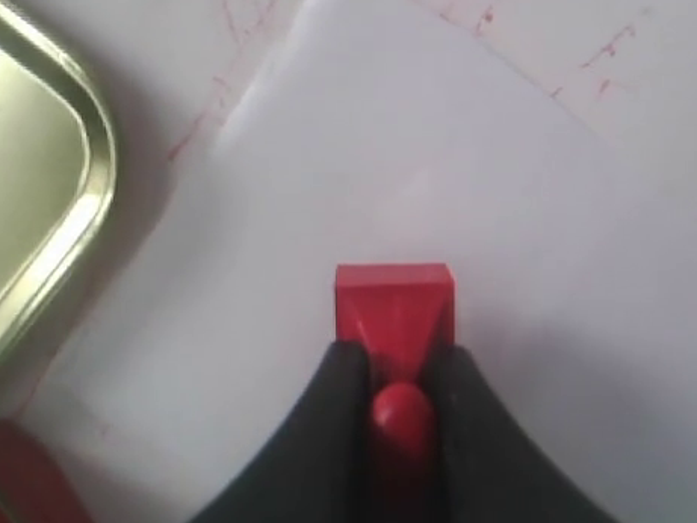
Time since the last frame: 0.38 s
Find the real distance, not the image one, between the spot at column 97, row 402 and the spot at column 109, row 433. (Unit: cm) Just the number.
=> 0.7
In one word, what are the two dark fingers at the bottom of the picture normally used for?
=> Gripping
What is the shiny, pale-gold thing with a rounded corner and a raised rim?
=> It looks like a metal tray or lid.
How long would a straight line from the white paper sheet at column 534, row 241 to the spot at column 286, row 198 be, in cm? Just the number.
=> 5.2
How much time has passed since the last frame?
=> 0.38 s
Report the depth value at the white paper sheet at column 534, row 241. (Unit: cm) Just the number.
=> 15.4
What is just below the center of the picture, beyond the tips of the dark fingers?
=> It is a red, block-like object with a flat, straight-edged end.
